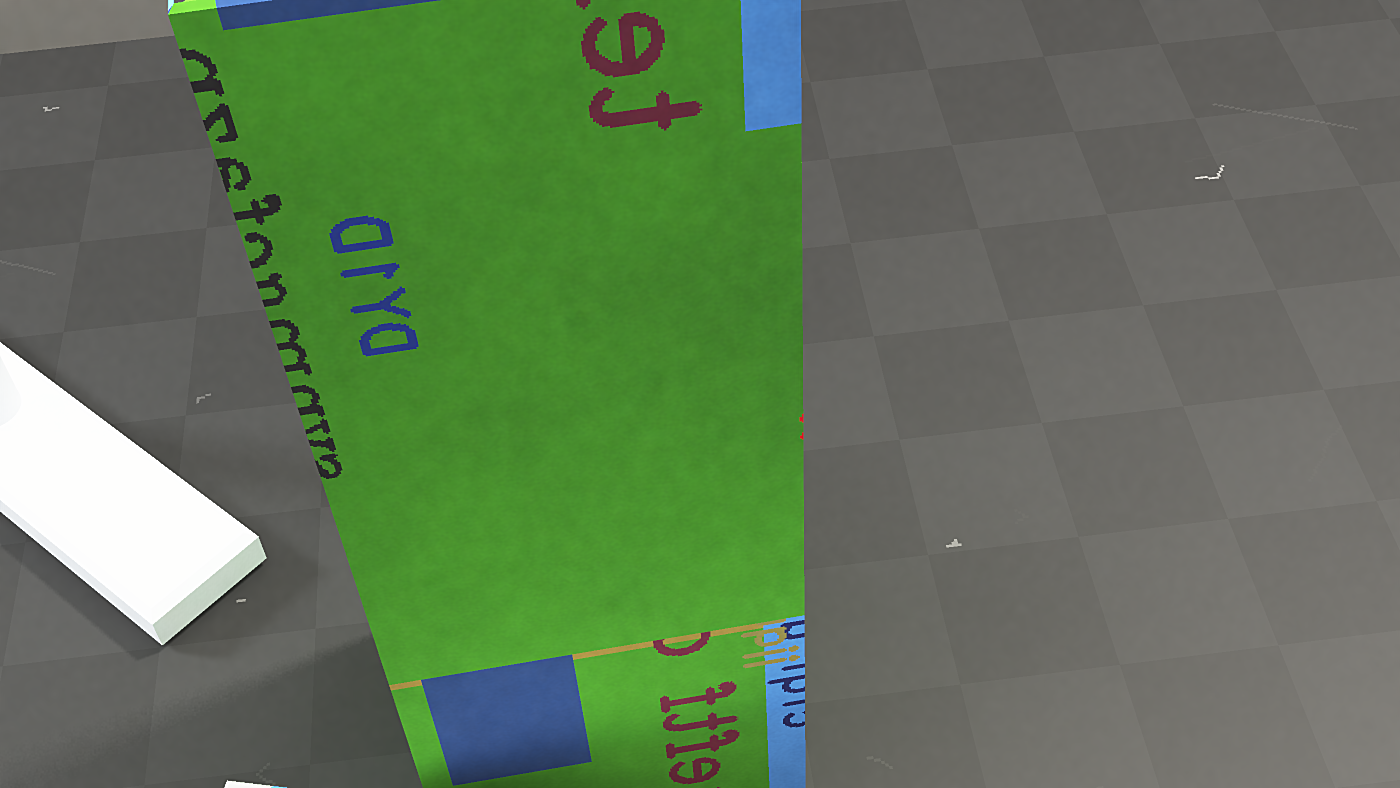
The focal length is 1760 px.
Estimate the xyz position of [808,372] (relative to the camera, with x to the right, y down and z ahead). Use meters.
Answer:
(0.027, -0.005, 0.433)

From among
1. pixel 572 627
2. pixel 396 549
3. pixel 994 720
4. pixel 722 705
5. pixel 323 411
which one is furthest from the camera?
pixel 994 720

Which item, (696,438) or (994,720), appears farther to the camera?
(994,720)

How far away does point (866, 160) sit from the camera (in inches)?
19.07

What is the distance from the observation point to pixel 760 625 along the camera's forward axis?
0.301 meters

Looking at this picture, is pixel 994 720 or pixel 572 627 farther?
pixel 994 720

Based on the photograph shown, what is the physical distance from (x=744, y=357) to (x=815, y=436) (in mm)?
170

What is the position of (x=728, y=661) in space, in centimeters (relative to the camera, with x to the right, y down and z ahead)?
(0.5, 4.7, 30.8)

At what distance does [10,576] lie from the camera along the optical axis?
1.320 ft

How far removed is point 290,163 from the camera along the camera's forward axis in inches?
8.36

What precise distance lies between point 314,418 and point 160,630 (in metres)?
0.158

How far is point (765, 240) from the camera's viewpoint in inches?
9.25

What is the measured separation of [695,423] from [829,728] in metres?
0.127

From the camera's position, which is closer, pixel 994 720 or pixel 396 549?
pixel 396 549

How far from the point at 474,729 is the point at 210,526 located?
11.3 cm

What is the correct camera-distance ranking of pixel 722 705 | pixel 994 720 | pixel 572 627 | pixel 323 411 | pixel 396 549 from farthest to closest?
pixel 994 720, pixel 722 705, pixel 572 627, pixel 396 549, pixel 323 411

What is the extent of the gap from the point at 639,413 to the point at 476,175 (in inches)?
2.04

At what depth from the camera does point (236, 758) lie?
1.206 ft

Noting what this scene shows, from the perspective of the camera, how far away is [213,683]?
1.248ft

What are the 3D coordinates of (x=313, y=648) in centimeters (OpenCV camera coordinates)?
(-8.5, 5.6, 38.5)

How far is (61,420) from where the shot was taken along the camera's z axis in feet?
1.370

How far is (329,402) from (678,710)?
10.4cm

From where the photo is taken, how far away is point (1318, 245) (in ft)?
1.489
